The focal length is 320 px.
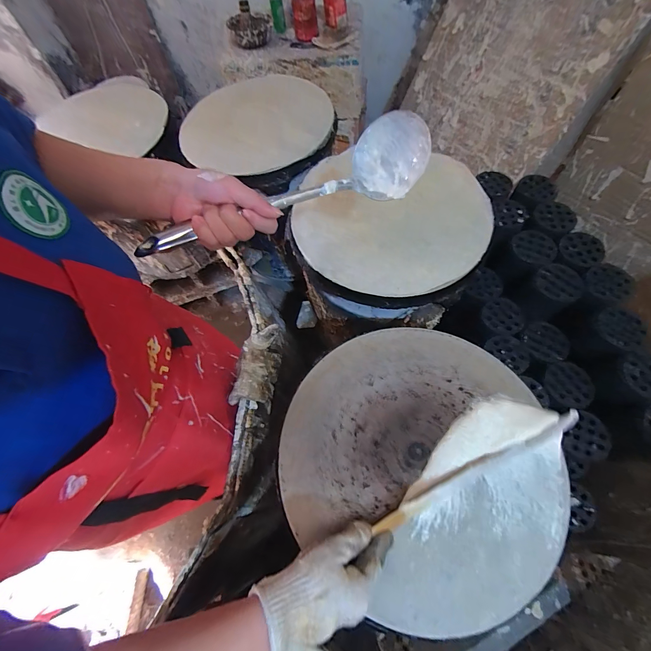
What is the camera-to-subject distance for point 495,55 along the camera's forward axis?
1.008 m

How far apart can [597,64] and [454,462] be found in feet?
3.498

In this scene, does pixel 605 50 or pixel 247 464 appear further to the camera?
pixel 605 50

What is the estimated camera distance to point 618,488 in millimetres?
856

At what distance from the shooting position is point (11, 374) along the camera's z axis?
0.203 metres

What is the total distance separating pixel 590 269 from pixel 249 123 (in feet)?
2.893

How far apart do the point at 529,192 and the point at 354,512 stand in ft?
2.951

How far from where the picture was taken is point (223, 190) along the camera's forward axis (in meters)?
0.325

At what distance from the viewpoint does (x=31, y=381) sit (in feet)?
0.701

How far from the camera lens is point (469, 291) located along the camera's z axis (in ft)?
2.674

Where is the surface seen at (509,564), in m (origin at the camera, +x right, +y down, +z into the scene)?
(0.222, 0.288, 0.386)

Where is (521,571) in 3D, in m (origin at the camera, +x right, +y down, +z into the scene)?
(0.235, 0.294, 0.384)

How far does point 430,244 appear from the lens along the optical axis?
60.0 centimetres

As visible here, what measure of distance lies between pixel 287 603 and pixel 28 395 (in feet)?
0.926

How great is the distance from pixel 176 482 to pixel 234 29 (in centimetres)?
123.6

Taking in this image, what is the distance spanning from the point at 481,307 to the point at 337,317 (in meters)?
0.362

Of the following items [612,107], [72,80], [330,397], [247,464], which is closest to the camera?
[330,397]

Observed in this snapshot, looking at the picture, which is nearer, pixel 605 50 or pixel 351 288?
pixel 351 288

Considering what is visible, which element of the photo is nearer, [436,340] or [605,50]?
[436,340]

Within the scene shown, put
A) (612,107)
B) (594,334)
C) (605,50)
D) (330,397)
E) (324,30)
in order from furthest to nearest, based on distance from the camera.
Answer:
1. (324,30)
2. (612,107)
3. (605,50)
4. (594,334)
5. (330,397)

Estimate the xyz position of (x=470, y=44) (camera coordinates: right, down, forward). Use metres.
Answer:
(0.484, -0.937, 1.071)

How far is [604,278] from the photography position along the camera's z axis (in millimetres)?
730

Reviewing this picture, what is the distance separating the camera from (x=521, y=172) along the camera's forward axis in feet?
3.231
